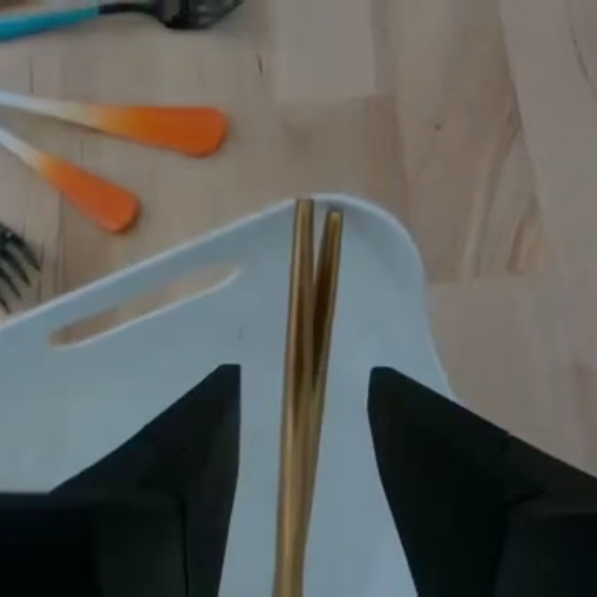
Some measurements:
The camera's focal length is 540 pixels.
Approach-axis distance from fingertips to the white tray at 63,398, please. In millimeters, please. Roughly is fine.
~86 millimeters
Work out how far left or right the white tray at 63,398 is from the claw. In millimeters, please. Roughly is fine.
89 millimeters to the left
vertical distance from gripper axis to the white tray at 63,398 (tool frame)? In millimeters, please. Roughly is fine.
50 millimeters down
